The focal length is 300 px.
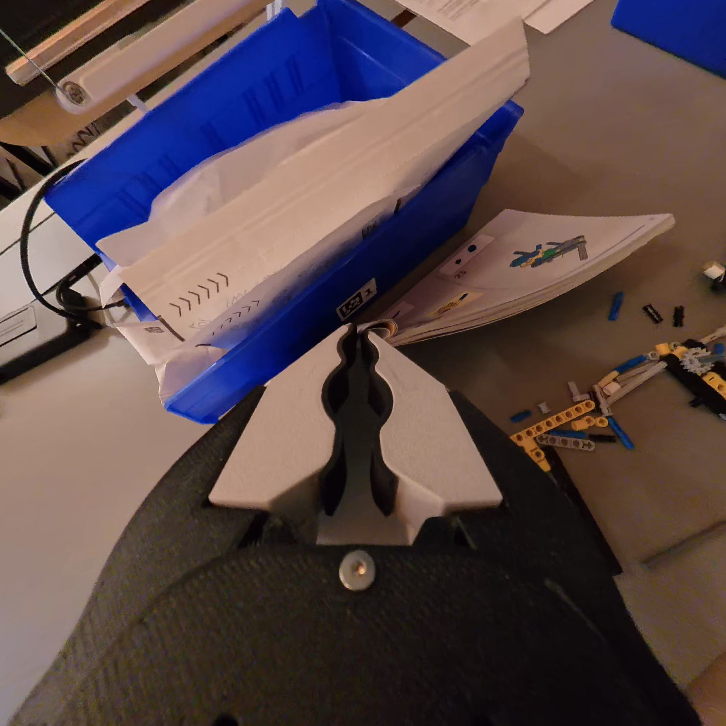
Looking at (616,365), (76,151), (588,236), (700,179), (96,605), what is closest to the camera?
(96,605)

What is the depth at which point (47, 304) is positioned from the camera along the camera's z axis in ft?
0.887

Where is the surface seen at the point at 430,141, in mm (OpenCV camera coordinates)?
(35, -115, 158)

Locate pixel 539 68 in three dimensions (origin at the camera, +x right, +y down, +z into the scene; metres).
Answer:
(0.183, -0.307, 0.317)

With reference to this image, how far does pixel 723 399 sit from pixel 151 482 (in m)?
0.450

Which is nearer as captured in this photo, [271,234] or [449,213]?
[271,234]

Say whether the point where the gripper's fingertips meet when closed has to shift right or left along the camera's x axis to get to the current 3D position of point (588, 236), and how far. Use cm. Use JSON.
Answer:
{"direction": "right", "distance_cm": 15.7}

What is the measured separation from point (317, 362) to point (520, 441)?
0.191 meters

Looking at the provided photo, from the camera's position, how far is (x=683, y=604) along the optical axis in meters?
0.197

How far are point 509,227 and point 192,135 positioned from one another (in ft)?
0.948

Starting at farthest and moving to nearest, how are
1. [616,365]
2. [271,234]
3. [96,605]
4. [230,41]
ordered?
[230,41] > [616,365] > [271,234] > [96,605]

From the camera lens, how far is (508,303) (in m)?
0.215

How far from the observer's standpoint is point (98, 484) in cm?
28.1

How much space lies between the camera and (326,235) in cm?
15.0

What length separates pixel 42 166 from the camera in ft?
3.985

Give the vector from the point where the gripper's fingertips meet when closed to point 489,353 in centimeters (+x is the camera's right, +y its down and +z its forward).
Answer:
(10.6, 0.7, 10.3)

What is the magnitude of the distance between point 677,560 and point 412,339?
0.753 ft

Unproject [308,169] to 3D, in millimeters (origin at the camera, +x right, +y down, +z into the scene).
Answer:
(-27, -96, 151)

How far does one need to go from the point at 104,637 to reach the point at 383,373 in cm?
8.3

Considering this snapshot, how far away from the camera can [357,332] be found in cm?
15.9

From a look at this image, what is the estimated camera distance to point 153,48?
199 millimetres

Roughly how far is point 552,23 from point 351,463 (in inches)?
19.77

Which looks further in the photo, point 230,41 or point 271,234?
point 230,41

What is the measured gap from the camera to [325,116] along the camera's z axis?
0.167m

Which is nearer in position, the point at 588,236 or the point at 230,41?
the point at 588,236

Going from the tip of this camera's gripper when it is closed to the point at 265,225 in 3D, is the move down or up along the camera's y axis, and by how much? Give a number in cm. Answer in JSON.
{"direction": "up", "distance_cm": 5.6}

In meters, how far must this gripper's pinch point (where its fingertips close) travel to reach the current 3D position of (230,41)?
0.510
